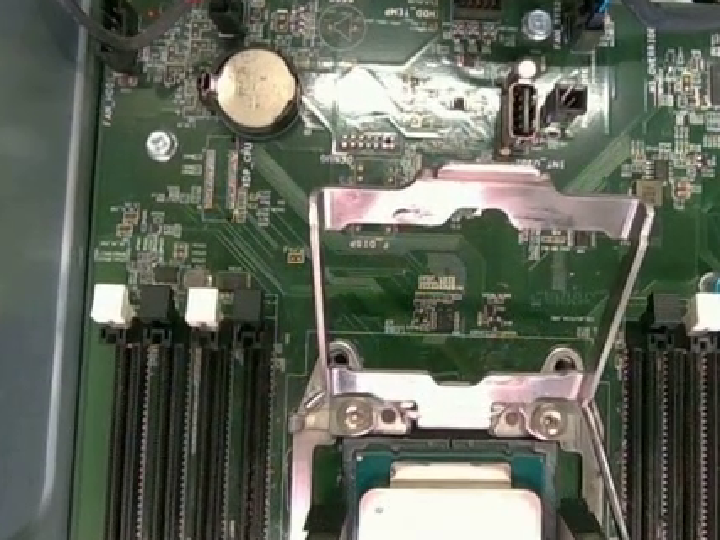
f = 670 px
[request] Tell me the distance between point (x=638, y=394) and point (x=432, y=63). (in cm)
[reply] 9.8 cm
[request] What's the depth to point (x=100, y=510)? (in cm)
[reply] 16.4 cm
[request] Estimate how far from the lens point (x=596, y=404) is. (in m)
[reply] 0.161 m
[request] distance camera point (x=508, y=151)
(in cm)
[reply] 16.7 cm
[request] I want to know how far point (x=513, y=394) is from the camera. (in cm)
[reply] 15.8 cm
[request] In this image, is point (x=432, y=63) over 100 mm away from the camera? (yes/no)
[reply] Yes
